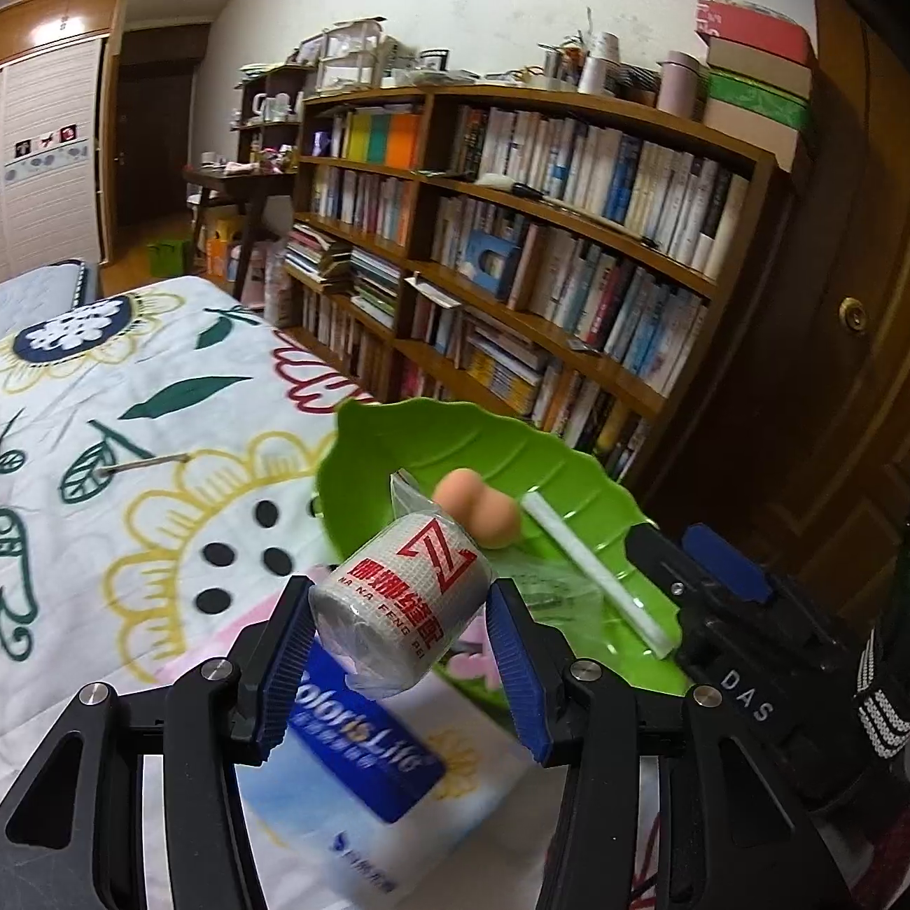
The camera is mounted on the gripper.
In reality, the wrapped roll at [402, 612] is 4.9 cm wide.
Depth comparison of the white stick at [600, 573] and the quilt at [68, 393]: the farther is the quilt.
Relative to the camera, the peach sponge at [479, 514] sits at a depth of 23.4 cm.
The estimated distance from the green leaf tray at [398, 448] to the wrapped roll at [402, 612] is 18.1 cm.
